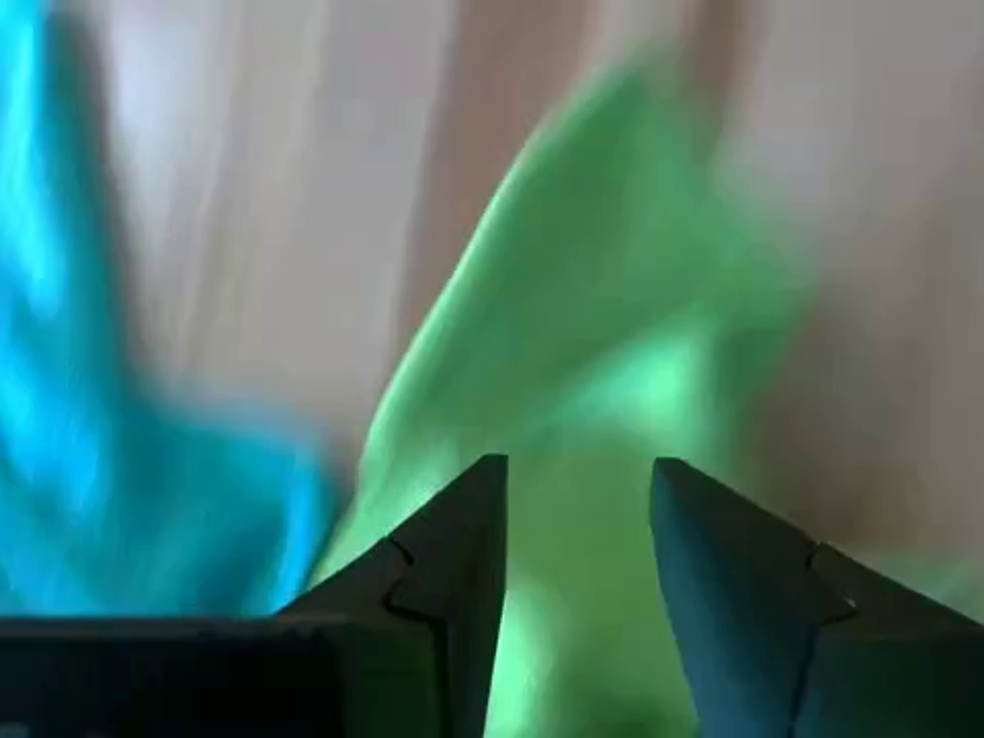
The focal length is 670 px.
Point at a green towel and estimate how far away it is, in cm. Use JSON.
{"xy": [587, 349], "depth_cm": 17.5}
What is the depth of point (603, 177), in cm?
18.0
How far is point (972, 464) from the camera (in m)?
0.156
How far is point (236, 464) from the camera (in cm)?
20.5
